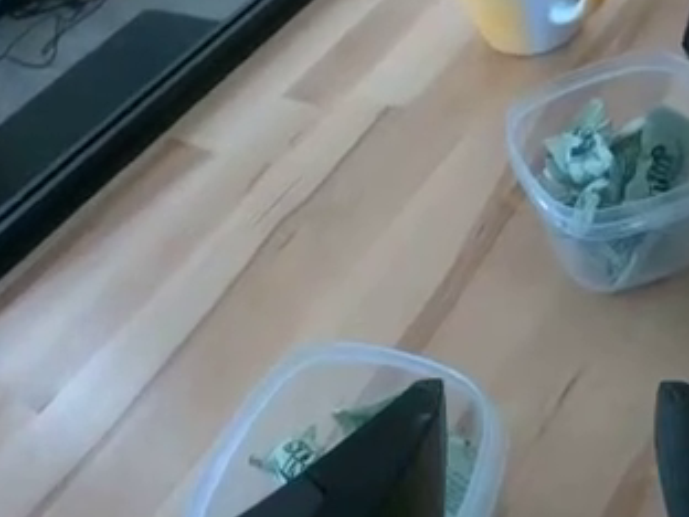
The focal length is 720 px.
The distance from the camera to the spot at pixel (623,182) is 25.6 cm.
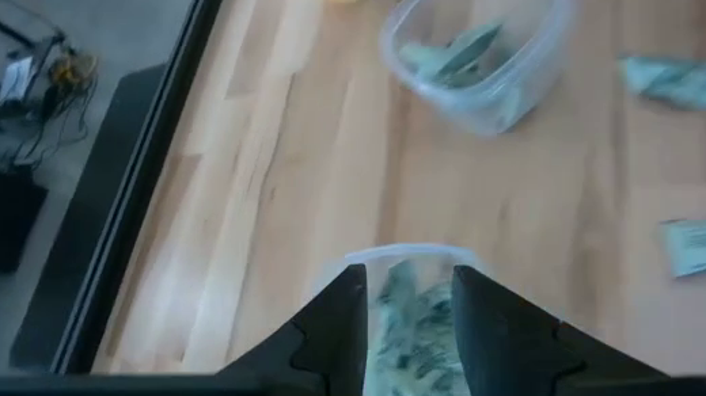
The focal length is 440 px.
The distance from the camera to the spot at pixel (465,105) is 20.7 cm.
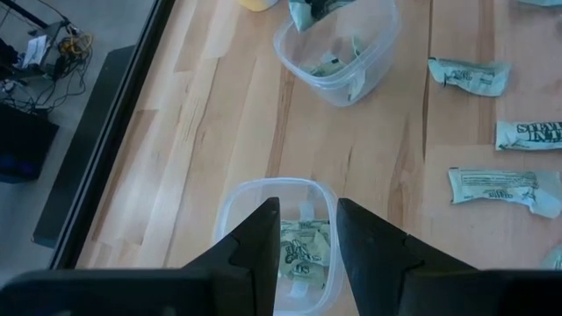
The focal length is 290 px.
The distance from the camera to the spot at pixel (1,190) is 228.4 cm.
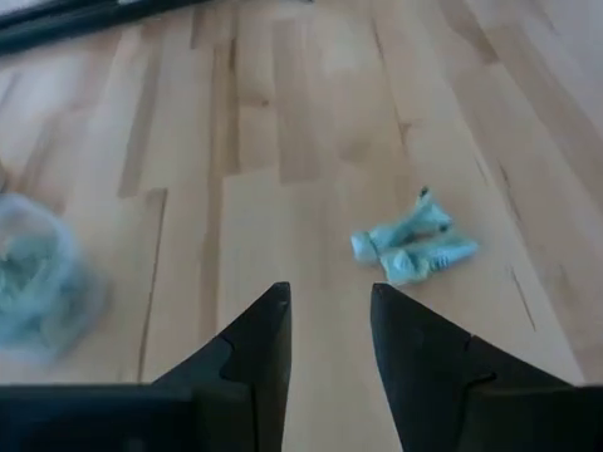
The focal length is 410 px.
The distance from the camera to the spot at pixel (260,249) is 25.7 cm.
